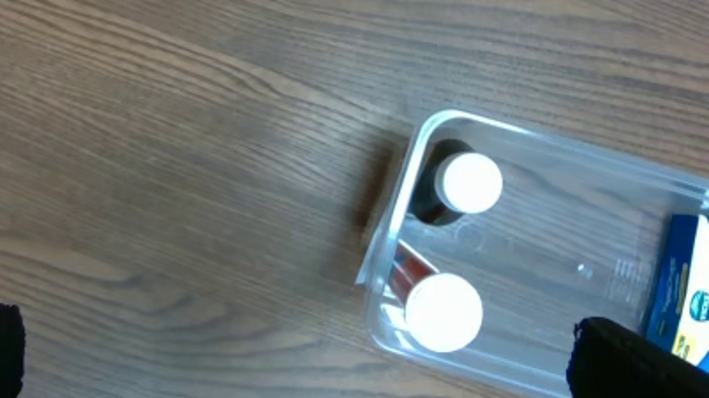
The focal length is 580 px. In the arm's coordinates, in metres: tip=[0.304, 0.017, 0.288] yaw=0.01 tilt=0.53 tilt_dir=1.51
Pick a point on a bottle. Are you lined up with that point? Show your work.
Bottle: pixel (459, 185)
Going straight down, the gripper lands at: (274, 218)
Gap right in the image ≈ 0.089 m
Gap up in the image ≈ 0.024 m
Image right, in the arm's axes = (cos(yaw), sin(yaw)) = (cos(0.01), sin(0.01)) = (1.000, 0.010)
Image up, in the arm's axes = (-sin(yaw), cos(yaw)) = (-0.010, 1.000)
Move = gap right × image right + gap up × image up = 0.089 × (1.000, 0.010) + 0.024 × (-0.010, 1.000) = (0.089, 0.025) m
Goal = tip + move = (0.304, 0.017) + (0.089, 0.025) = (0.393, 0.042) m
Distance to move = √(0.089² + 0.025²) = 0.092 m
Lined up (within 0.02 m)? 0.092 ≥ 0.02, so no
